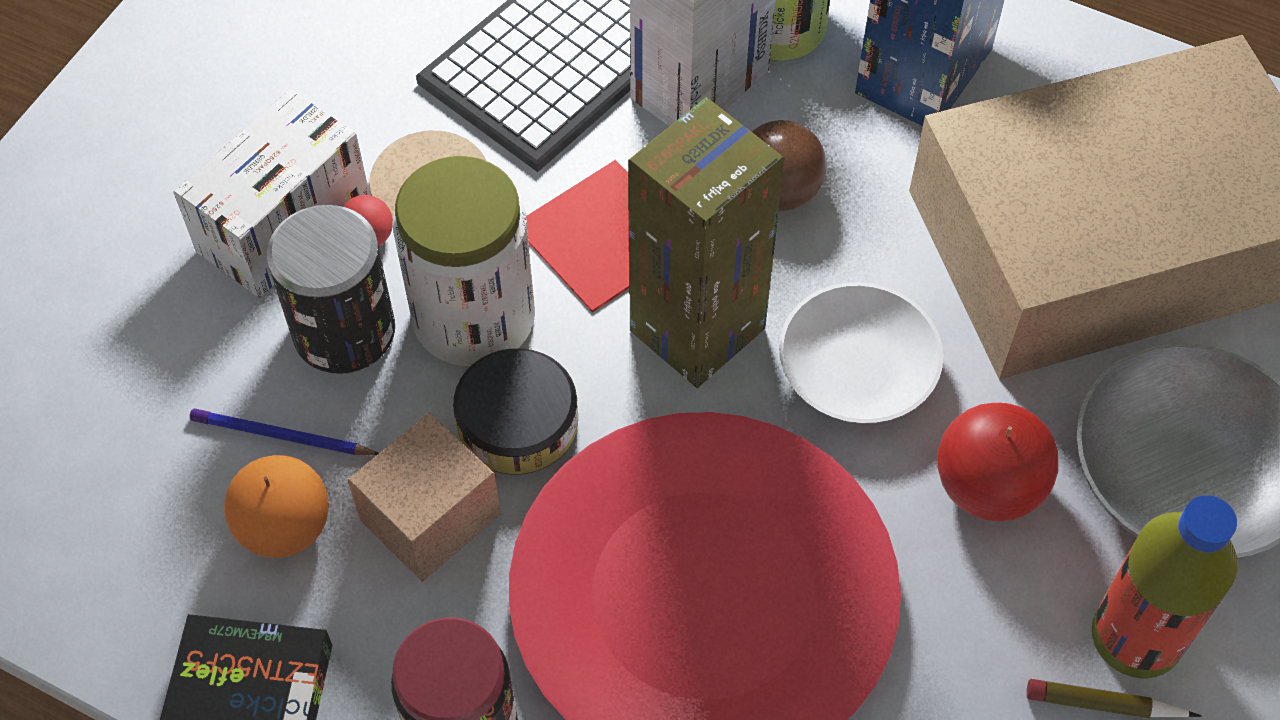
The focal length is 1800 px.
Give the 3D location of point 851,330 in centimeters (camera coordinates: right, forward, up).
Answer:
(15.2, 129.5, 2.1)

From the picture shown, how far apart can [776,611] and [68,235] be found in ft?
1.96

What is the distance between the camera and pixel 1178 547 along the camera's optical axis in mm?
1047

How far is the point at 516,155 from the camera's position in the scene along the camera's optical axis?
137.6 cm

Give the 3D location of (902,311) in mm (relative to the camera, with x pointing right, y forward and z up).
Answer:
(187, 1286, 35)

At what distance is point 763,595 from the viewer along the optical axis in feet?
3.91

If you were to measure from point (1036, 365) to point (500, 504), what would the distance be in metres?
0.39

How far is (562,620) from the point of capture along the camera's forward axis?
3.856ft

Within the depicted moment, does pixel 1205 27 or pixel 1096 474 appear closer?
pixel 1096 474

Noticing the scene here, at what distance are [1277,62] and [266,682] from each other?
176.8 cm

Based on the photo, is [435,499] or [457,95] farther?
[457,95]

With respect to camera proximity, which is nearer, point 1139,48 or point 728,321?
point 728,321

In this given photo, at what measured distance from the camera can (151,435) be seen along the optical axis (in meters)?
1.26

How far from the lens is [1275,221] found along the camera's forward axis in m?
1.24

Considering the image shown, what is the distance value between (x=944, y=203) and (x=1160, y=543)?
333 millimetres

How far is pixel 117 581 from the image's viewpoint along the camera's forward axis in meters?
1.20

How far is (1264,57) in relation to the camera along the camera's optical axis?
7.884 feet
